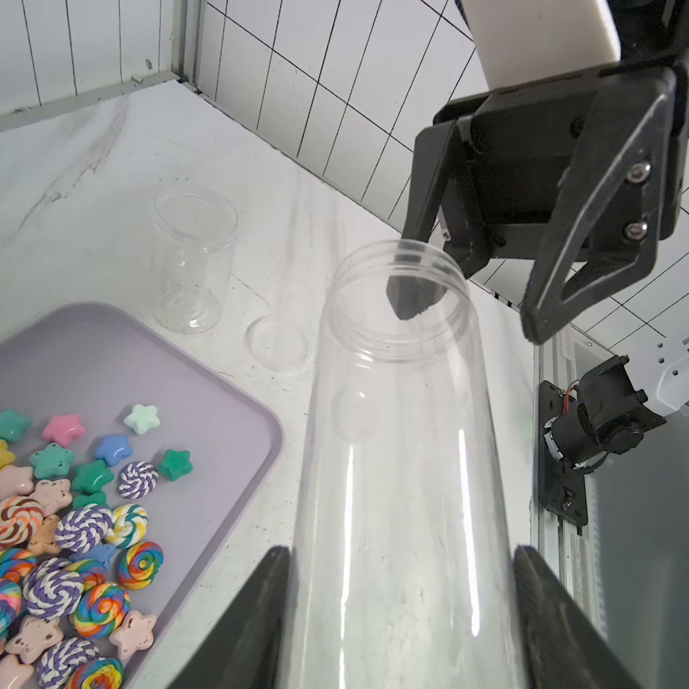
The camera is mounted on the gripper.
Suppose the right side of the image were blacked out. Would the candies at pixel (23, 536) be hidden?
No
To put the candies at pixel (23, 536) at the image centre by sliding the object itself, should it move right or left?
Right
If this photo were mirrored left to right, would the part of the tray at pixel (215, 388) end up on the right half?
Yes
